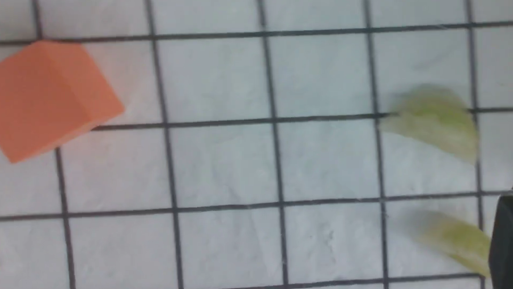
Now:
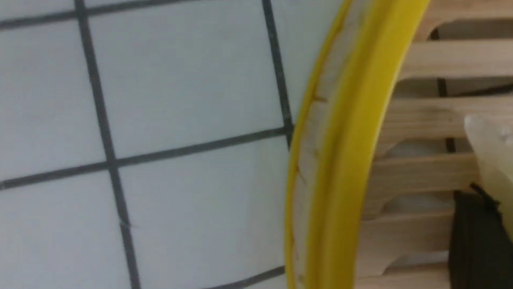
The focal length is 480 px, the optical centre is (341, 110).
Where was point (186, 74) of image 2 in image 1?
out of view
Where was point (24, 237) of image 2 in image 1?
out of view
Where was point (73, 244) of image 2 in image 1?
out of view
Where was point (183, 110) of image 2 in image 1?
out of view
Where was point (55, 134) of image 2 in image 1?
out of view
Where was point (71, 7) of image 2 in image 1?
out of view
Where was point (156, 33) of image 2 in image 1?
out of view
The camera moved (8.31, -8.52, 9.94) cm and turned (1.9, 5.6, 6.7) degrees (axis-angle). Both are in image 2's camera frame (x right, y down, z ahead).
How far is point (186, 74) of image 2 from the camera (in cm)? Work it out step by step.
Match in image 1: out of view, so can't triangulate
Depth: about 13.8 cm
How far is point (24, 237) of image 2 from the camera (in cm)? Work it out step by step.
Match in image 1: out of view, so can't triangulate
Depth: about 13.1 cm
